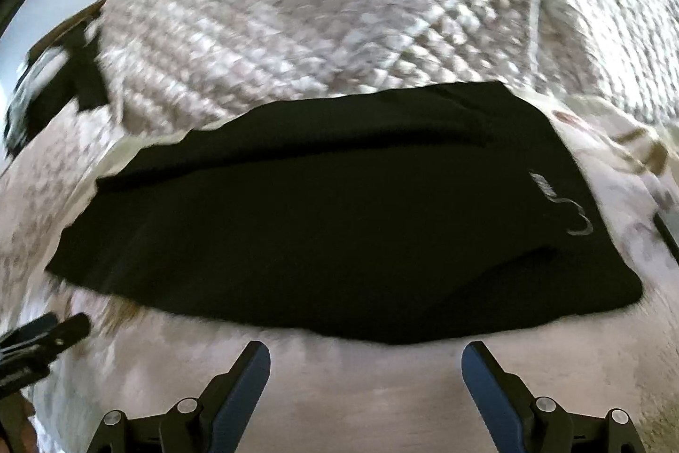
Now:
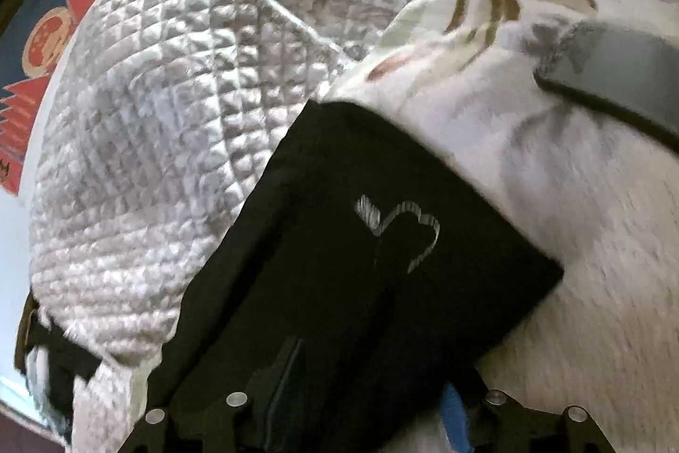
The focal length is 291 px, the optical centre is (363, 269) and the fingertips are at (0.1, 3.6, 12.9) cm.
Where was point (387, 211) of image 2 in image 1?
[560, 195]
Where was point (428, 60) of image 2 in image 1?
[597, 144]
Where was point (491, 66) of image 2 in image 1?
[634, 185]
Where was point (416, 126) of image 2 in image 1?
[585, 172]
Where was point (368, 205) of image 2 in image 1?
[543, 182]
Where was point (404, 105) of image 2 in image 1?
[579, 154]
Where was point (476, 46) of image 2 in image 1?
[629, 166]
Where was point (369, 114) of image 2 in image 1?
[555, 134]
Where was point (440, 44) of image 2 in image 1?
[607, 143]
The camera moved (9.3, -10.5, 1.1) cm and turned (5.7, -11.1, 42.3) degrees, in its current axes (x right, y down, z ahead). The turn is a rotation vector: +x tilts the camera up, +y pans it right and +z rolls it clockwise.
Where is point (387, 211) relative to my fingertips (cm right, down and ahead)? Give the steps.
Same point in image 1: (560, 195)
Lens distortion: too large to triangulate
Depth ≈ 14.8 cm
Right of the camera = (x - centre x) · depth / focal length = (387 - 363) · 14.8 / 291 = 1.2 cm
Down from the camera = (y - centre y) · depth / focal length = (211 - 269) · 14.8 / 291 = -2.9 cm
From the fingertips = (right, down, depth) - fingertips = (1.2, -2.9, 14.8) - (0.1, 3.6, 12.9) = (1.1, -6.5, 1.9) cm
If I closed now, would that point be between the fingertips? no
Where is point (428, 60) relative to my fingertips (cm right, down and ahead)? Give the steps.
Same point in image 1: (597, 144)
Lens distortion: too large to triangulate
Depth ≈ 19.2 cm
Right of the camera ≈ 5.5 cm
Down from the camera ≈ -17.4 cm
From the fingertips = (right, down, depth) - fingertips = (5.5, -17.4, 19.2) - (0.1, 3.6, 12.9) = (5.4, -21.0, 6.3) cm
If I closed now, would that point be between the fingertips? no
